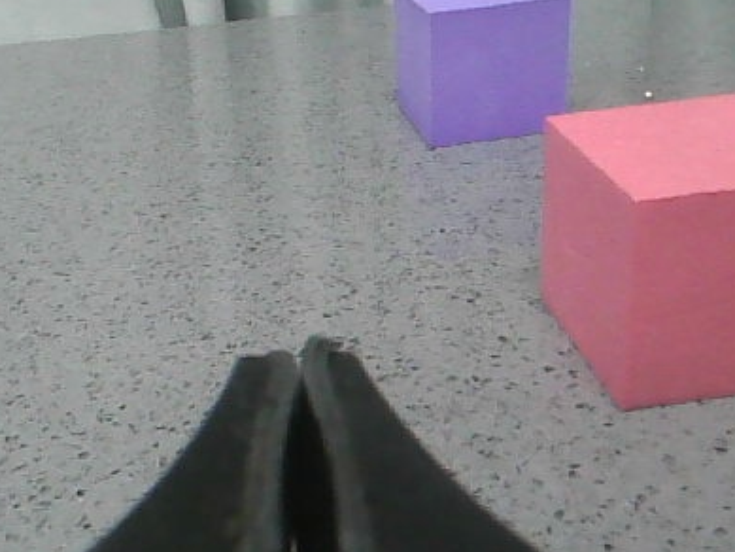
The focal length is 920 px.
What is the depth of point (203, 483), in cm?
8.4
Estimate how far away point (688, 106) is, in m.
0.261
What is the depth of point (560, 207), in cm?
26.1
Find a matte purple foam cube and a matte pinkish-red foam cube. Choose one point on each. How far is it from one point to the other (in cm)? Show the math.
Matte purple foam cube: pixel (484, 38), depth ≈ 38.3 cm
Matte pinkish-red foam cube: pixel (711, 224), depth ≈ 21.5 cm
Gap in the image plane ≈ 7.4 cm
Depth gap = 38.3 − 21.5 = 16.8 cm
Total distance = √(gap in the image plane² + depth gap²) = √(7.4² + 16.8²) = 18.4 cm
